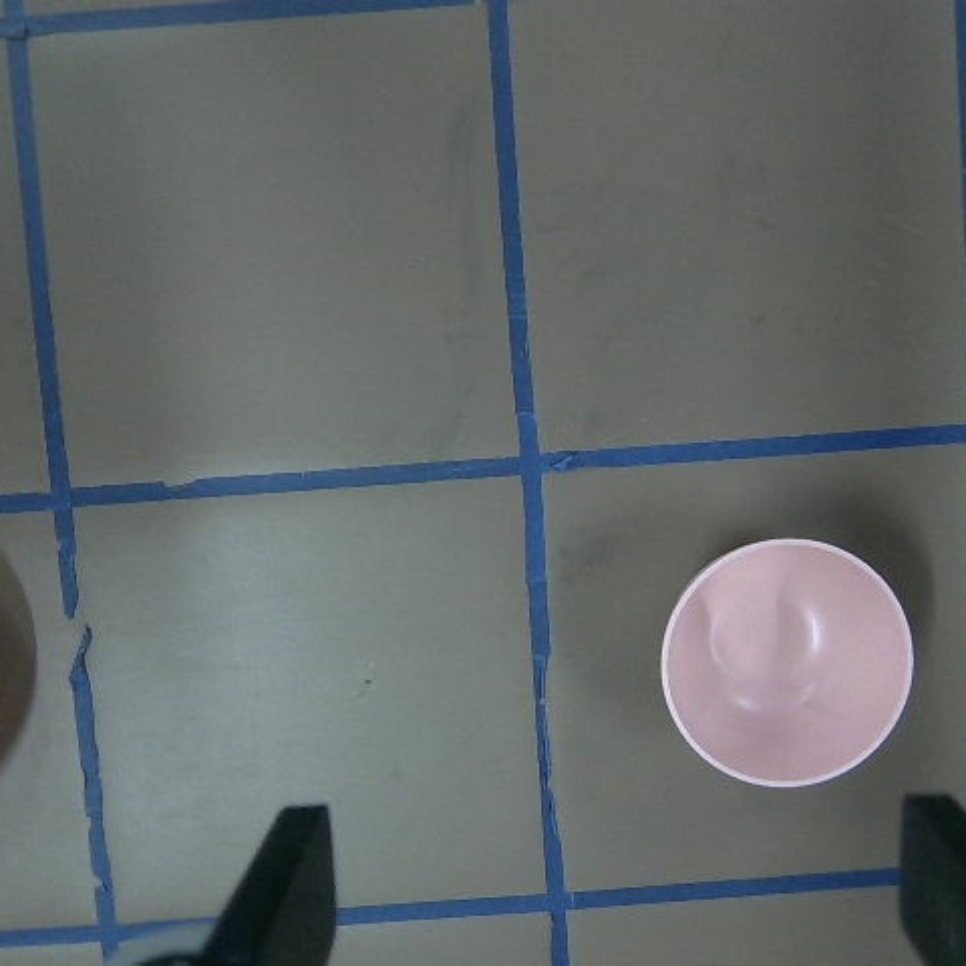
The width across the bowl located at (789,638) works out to 11.7cm.
